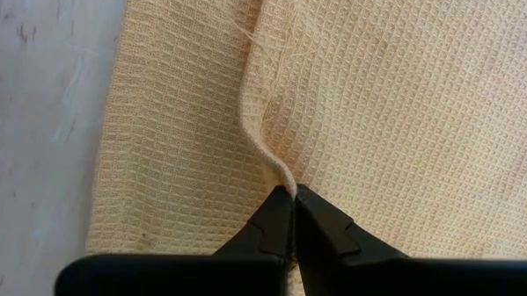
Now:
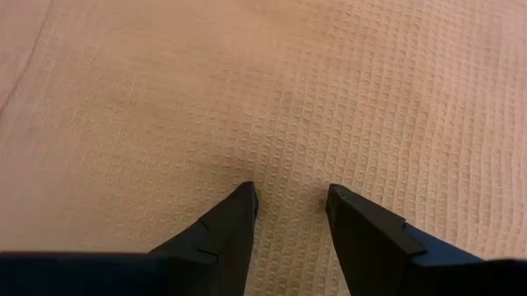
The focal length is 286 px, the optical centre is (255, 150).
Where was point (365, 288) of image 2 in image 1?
on the gripper
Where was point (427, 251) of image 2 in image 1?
on the gripper
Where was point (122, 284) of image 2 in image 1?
on the gripper
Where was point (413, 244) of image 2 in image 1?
on the gripper
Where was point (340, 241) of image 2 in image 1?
on the gripper
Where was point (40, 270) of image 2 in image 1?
on the gripper
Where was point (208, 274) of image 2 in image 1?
on the gripper
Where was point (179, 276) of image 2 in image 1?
on the gripper
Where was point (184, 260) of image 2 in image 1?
on the gripper
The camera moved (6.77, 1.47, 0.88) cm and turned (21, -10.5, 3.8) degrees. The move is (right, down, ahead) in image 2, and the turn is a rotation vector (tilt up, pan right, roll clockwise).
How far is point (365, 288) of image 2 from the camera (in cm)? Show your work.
Match in image 1: it moves with the camera, so can't triangulate
Estimated depth ≈ 7.4 cm
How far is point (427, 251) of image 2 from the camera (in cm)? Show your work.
Match in image 1: it moves with the camera, so can't triangulate
Estimated depth ≈ 5.8 cm
